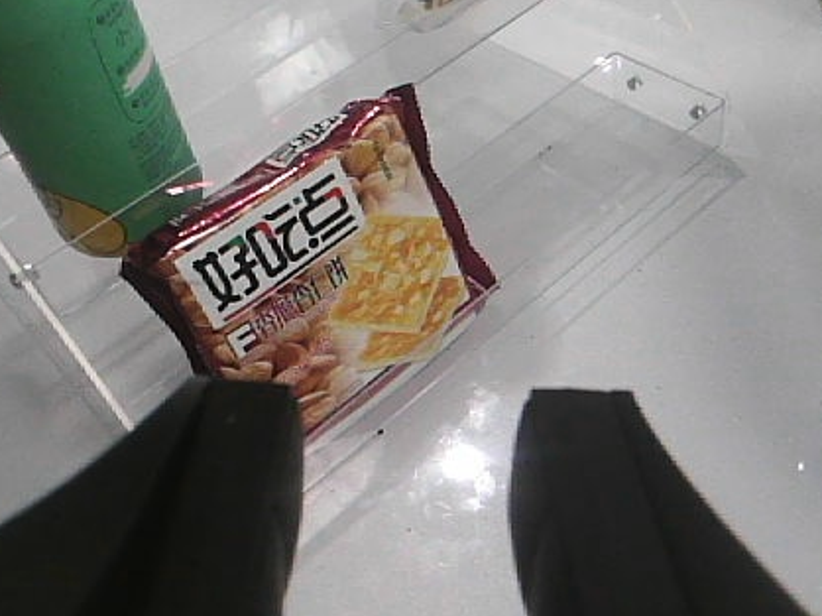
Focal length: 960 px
Q: Reading the image from right to left, which do you come to first, the green bottle at (42, 26) or the bread packet at (329, 270)?
A: the bread packet
Q: Which of the green bottle at (42, 26) or the bread packet at (329, 270) would a right-to-left scan of the image pass over first?
A: the bread packet
